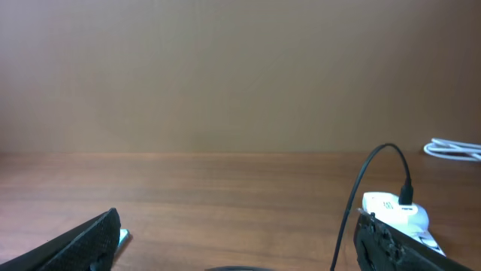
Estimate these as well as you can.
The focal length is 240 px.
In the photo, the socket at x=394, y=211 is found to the right of the gripper.
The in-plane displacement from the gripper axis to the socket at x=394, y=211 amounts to 20.4 cm right and 15.0 cm down.
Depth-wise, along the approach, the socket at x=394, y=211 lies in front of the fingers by 17.6 cm.
